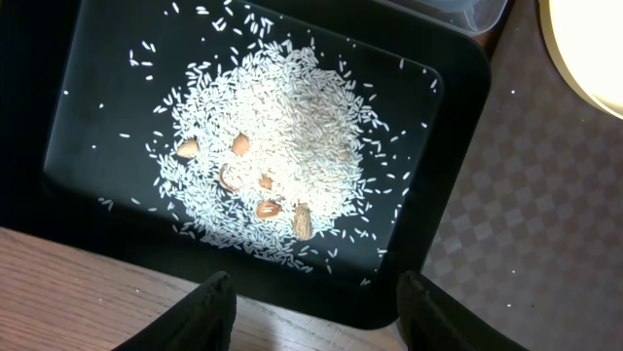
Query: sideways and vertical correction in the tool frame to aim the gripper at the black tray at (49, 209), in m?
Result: The gripper should go 0.179 metres left and 0.041 metres down.
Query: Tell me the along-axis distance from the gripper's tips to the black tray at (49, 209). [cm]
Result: Approximately 10.9 centimetres.
